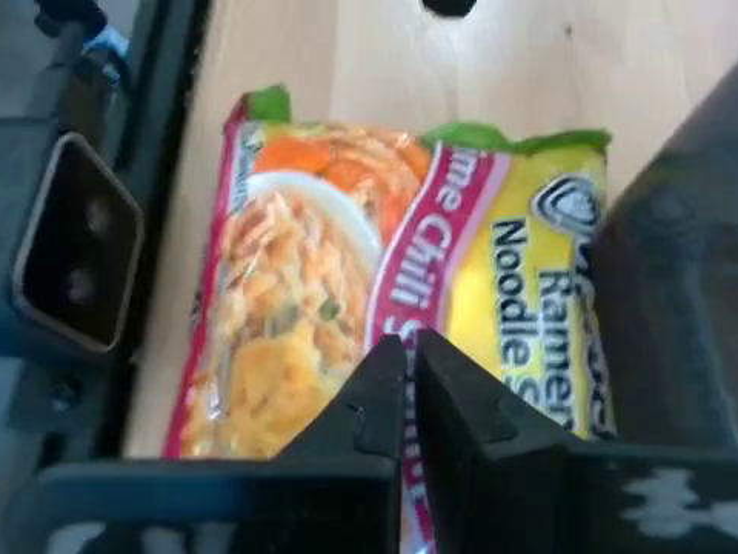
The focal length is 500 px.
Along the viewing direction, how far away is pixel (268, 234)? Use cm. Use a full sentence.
From where the picture was taken, pixel (268, 234) is about 12.0 cm away.
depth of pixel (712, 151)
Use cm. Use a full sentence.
The distance from the camera to pixel (712, 151) is 11.0 cm.
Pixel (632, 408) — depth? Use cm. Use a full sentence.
The camera is separated from pixel (632, 408) by 13.1 cm.
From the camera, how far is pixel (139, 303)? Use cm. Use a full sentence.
From the lens, pixel (139, 303) is about 14.0 cm away.
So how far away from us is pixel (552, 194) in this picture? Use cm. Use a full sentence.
The distance from the camera to pixel (552, 194) is 13.1 cm.
